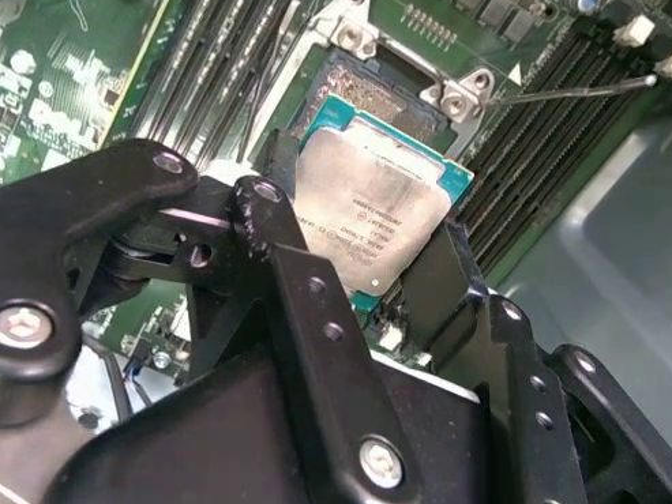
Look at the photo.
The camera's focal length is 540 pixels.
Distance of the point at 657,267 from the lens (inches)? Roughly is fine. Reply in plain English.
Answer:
The z-distance from the camera to the point at 657,267 is 7 in.
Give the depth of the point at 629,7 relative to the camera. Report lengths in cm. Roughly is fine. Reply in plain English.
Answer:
The depth of the point at 629,7 is 18 cm.
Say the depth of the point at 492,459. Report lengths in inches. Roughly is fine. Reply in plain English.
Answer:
From the viewpoint of this photo, the point at 492,459 is 3 in away.
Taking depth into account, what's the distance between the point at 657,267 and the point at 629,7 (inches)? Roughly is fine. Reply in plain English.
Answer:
The direct distance between the point at 657,267 and the point at 629,7 works out to 3 in.
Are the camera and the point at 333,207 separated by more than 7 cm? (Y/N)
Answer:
Y.
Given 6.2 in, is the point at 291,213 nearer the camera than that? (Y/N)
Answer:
Y.
